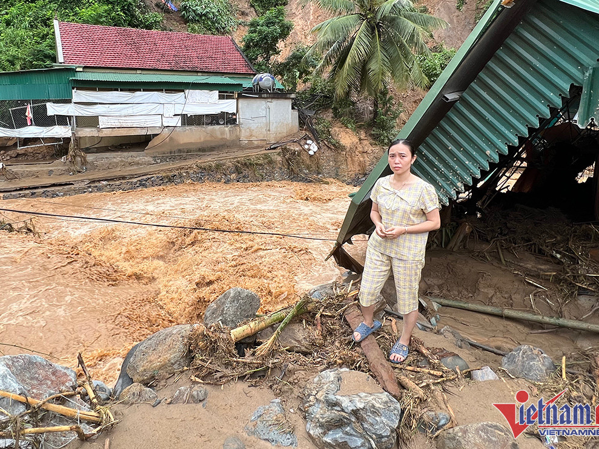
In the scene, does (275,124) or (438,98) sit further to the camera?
(275,124)

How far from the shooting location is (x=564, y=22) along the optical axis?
11.6 ft

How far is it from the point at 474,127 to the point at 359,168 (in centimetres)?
1623

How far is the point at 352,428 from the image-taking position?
2.60m

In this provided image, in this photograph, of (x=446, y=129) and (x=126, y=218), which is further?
(x=126, y=218)

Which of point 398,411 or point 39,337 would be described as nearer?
point 398,411

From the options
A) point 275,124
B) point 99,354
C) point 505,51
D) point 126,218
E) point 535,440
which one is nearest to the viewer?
point 535,440

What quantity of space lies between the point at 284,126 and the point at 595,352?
1710 centimetres

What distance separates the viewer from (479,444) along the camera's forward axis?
97.9 inches

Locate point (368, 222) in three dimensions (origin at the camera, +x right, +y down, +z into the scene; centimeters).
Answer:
(87, -3, 530)

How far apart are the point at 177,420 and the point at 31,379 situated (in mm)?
1184

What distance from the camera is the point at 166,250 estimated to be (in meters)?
9.48

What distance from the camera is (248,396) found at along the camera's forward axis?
3004 millimetres

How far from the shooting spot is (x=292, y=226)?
1147 centimetres

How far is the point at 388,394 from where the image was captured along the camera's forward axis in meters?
2.79

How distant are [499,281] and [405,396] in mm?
3154

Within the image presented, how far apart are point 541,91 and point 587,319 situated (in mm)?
2572

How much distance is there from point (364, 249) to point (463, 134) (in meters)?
3.65

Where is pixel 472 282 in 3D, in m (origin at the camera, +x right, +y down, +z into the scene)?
(2.22, 0.75, 5.44)

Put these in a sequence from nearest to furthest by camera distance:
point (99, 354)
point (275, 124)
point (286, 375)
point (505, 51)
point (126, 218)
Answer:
1. point (286, 375)
2. point (505, 51)
3. point (99, 354)
4. point (126, 218)
5. point (275, 124)

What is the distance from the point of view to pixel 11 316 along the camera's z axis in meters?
6.07

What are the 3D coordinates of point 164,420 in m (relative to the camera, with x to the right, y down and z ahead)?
(-0.92, 1.34, 2.75)

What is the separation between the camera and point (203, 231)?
1026 cm
